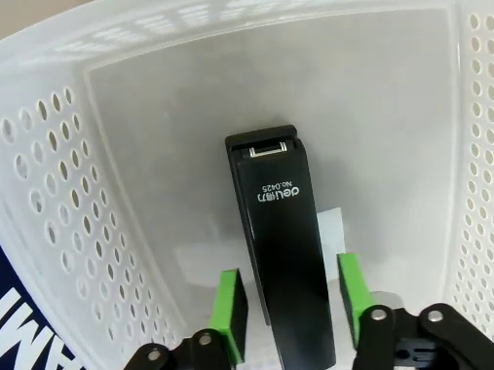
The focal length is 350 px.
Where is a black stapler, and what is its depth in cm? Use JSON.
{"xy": [282, 255], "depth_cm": 15.0}
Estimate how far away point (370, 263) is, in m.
0.22
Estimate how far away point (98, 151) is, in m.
0.15
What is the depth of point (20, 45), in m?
0.07
